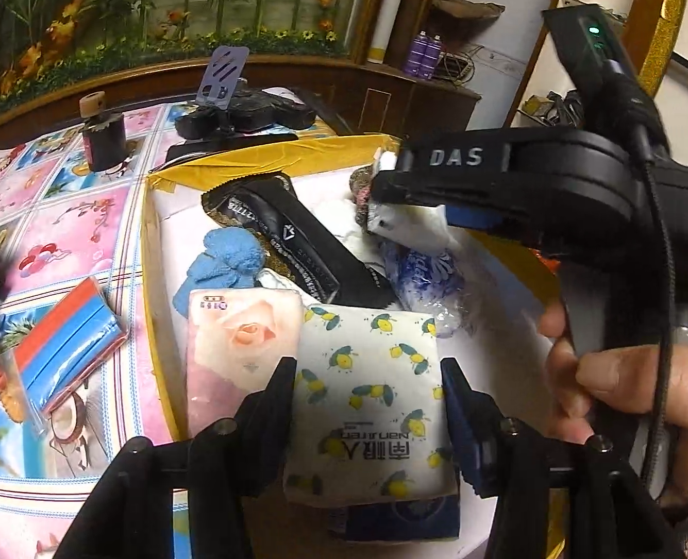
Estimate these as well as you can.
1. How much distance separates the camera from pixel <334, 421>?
Pixel <334, 421> appears at a camera distance of 9.5 cm.
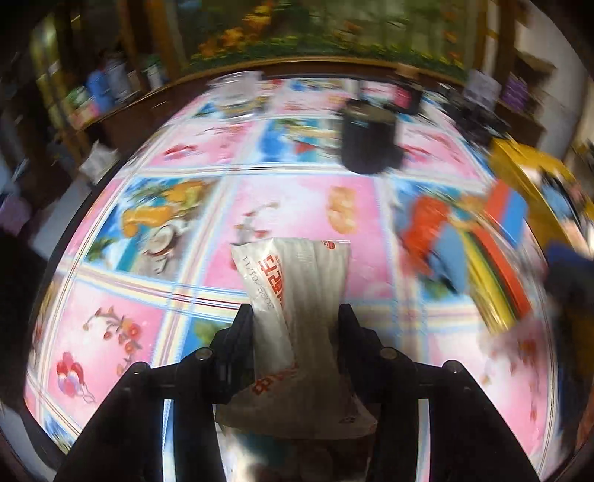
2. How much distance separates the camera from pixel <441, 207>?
Pixel <441, 207> appears at a camera distance of 14.1 cm.
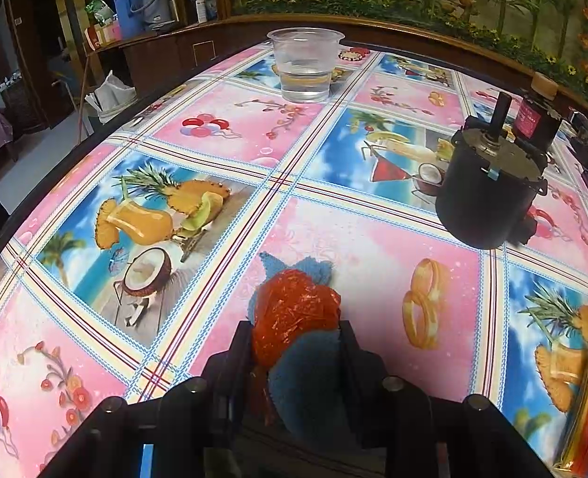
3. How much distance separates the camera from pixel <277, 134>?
Pixel <277, 134> appears at a camera distance of 23.7 cm.
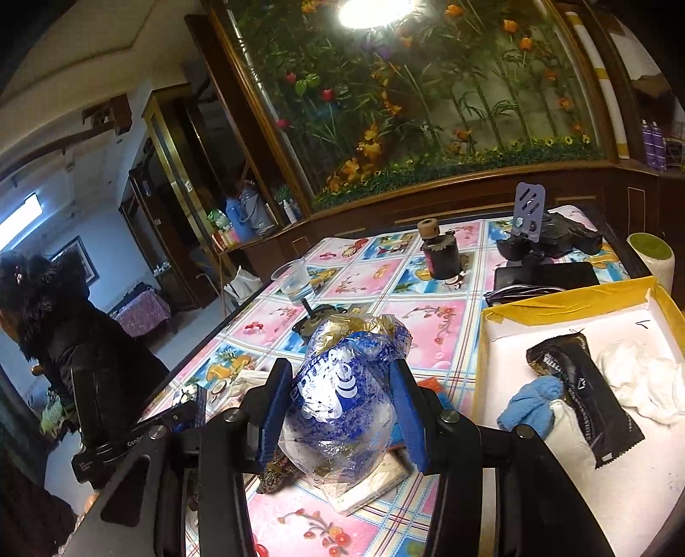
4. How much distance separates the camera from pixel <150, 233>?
Pixel <150, 233> appears at a camera distance of 349.2 cm.
